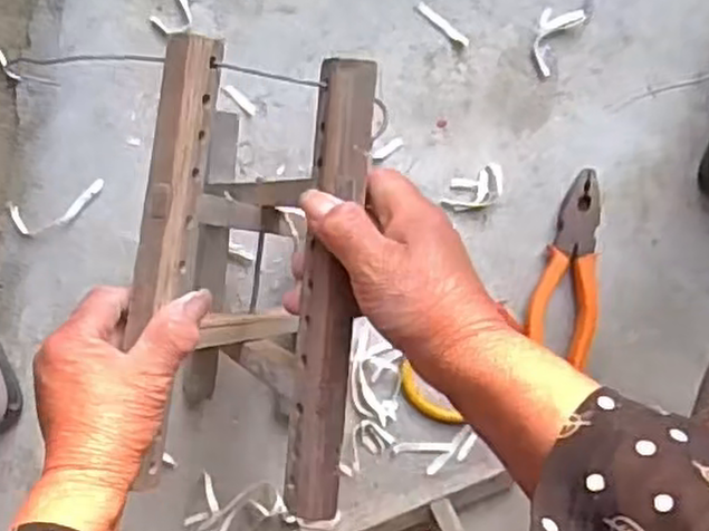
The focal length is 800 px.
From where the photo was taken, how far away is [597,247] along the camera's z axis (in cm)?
72.2

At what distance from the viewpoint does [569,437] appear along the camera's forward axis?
33.4 cm

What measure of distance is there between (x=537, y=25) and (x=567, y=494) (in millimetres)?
516

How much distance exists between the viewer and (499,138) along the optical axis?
0.74 m

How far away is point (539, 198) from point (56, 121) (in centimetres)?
43.3

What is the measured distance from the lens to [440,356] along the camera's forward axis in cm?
37.7

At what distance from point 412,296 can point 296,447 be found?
0.380ft

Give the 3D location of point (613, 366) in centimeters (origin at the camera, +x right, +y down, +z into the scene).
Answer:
(21.3, 8.8, 71.8)

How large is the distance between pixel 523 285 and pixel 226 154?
0.28 metres

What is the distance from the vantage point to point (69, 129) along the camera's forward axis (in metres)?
0.71

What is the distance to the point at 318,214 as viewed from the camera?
41.3cm

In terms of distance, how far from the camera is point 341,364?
0.43m

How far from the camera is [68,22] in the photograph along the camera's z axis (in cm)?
71.0

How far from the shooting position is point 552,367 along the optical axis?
0.36 meters

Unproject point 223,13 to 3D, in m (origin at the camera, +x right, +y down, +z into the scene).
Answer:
(-0.119, -0.222, 0.721)

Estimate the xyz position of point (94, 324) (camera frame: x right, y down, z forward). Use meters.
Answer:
(-0.136, 0.031, 0.402)

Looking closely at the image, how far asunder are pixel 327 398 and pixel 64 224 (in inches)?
15.05

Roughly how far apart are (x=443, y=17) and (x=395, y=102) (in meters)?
0.08
